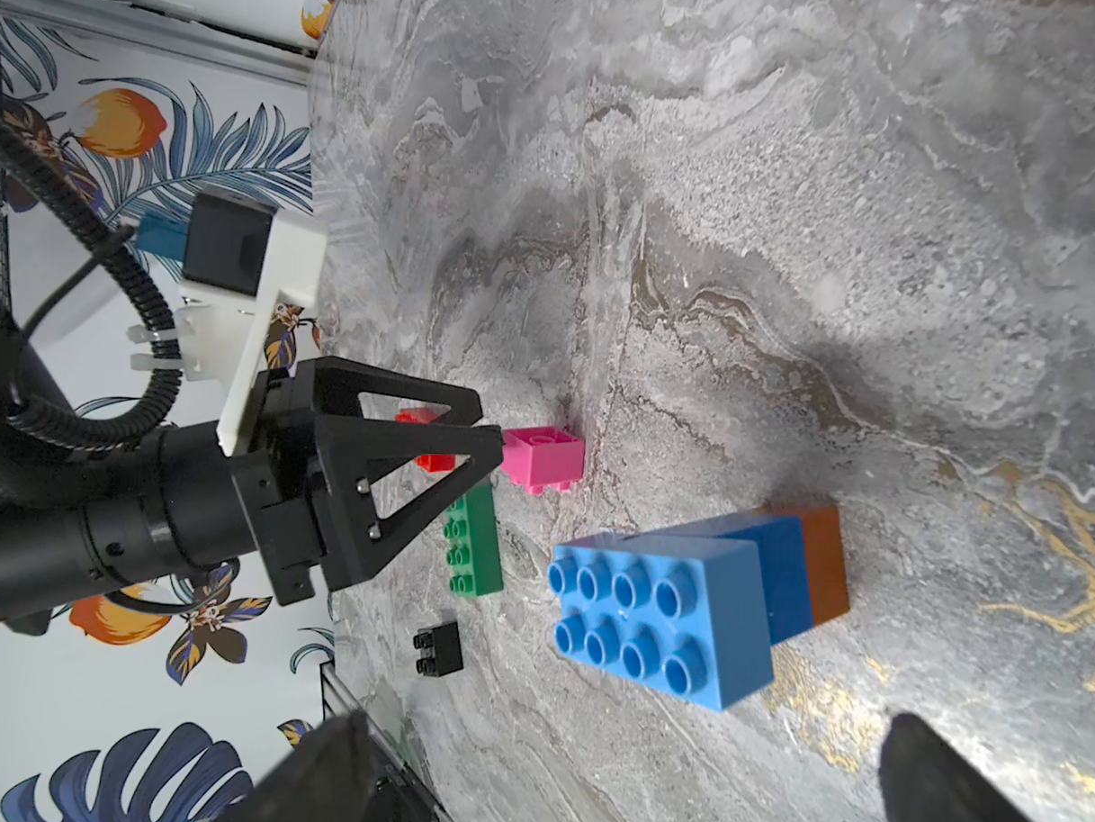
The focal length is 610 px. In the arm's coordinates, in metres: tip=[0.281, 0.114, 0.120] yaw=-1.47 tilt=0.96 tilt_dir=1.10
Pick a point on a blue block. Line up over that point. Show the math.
Blue block: pixel (660, 598)
Going straight down, the gripper lands at: (950, 604)
Gap right in the image: about -0.031 m
Gap up in the image: about 0.009 m
Image right, in the arm's axes = (cos(yaw), sin(yaw)) = (cos(-1.47), sin(-1.47)) = (0.101, -0.995)
Image up, in the arm's axes = (-sin(yaw), cos(yaw)) = (0.995, 0.101)
Move = gap right * image right + gap up * image up = -0.031 * (0.101, -0.995) + 0.009 * (0.995, 0.101) = (0.006, 0.032) m
New position = tip + move = (0.281, 0.114) + (0.006, 0.032) = (0.287, 0.146) m
Distance to move = sqrt(0.006^2 + 0.032^2) = 0.033 m
Already lined up (within 0.02 m)? 0.033 >= 0.02, so no
